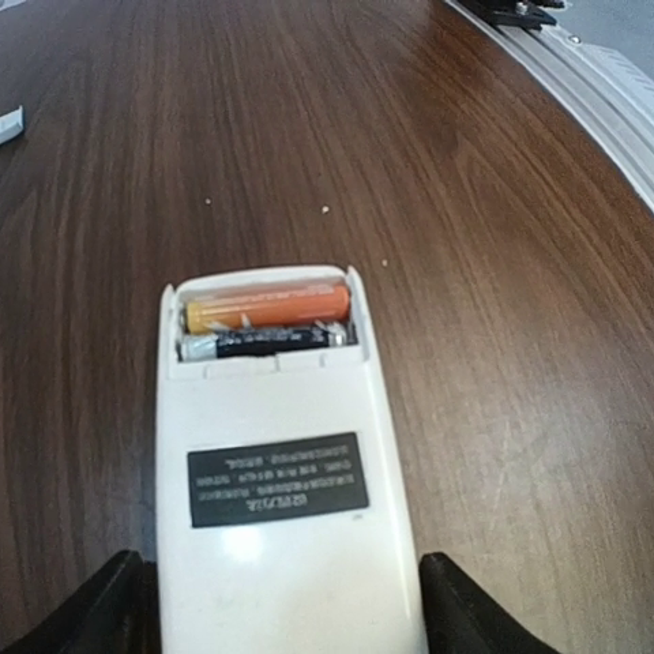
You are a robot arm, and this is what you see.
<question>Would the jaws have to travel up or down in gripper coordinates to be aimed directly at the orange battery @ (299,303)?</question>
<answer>Up.</answer>
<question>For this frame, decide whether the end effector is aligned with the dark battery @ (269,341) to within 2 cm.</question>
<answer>No.</answer>
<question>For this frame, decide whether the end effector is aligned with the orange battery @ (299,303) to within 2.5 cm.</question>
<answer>No.</answer>
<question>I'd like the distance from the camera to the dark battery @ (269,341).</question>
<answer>Roughly 11.3 cm.</answer>
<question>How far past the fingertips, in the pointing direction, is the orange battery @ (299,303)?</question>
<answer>4.8 cm forward.</answer>
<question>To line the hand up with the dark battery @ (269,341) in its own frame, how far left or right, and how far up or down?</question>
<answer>0.3 cm left; 4.0 cm up.</answer>
